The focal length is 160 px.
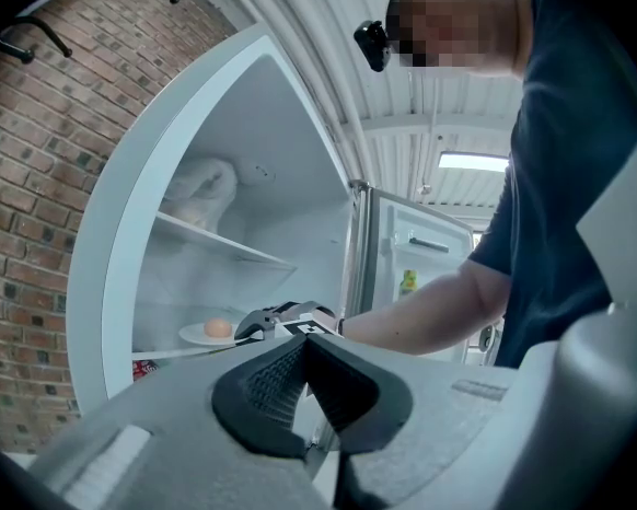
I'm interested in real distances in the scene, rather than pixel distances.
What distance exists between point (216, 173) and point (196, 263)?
32.0 cm

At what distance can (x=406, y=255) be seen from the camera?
0.43 metres

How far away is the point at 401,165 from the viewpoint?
225.8 centimetres

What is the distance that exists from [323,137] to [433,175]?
9.485ft

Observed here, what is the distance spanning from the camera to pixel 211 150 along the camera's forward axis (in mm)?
301

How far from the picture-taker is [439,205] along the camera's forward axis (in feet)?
9.80

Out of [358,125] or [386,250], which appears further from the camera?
[358,125]

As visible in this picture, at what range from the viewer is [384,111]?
1418 millimetres

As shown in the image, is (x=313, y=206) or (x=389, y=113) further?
(x=389, y=113)

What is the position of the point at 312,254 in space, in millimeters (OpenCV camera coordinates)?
(-18, -2, 504)

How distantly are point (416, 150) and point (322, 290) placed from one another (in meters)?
2.50

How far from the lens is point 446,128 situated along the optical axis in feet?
3.98

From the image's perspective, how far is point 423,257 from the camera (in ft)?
1.43

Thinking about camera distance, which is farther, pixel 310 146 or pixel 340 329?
pixel 310 146

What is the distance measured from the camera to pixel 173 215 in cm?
27.9

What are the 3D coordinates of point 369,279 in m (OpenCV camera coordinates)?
(0.134, 0.065, 0.423)

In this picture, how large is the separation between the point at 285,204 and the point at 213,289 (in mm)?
403
